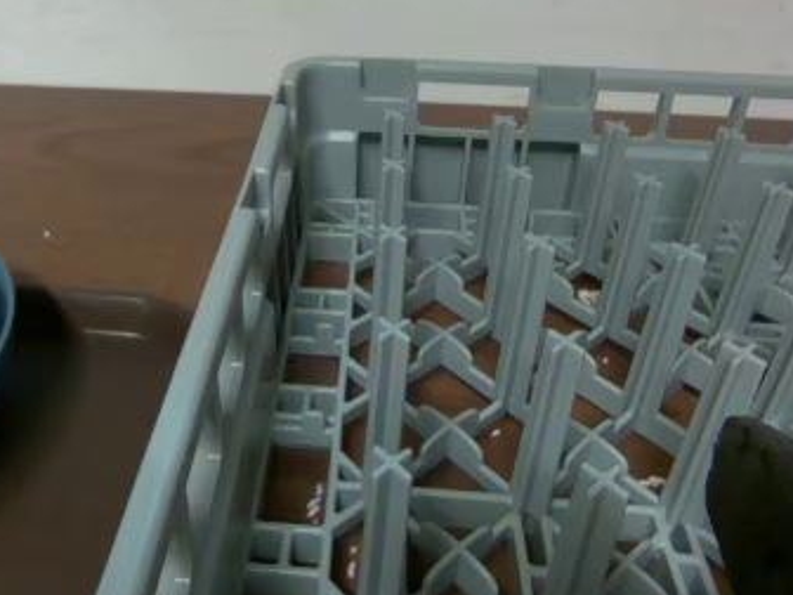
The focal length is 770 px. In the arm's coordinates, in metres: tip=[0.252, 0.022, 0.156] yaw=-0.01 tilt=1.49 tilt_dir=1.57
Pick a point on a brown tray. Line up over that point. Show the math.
Brown tray: pixel (55, 459)
Going straight down, the gripper lands: below the picture
Gap right in the picture ≈ -0.107 m
Gap up in the picture ≈ 0.148 m
Picture right, in the arm's axes = (cos(yaw), sin(yaw)) = (cos(-0.01), sin(-0.01)) = (1.000, -0.010)
Picture up, in the arm's axes = (-sin(yaw), cos(yaw)) = (0.010, 1.000)
Move = gap right × picture right + gap up × picture up = -0.107 × (1.000, -0.010) + 0.148 × (0.010, 1.000) = (-0.106, 0.149) m
New position = tip + move = (0.252, 0.022) + (-0.106, 0.149) = (0.146, 0.171) m
Distance to move = √((-0.106)² + 0.149²) = 0.183 m
Lined up before the move (within 0.02 m)? 0.183 ≥ 0.02, so no
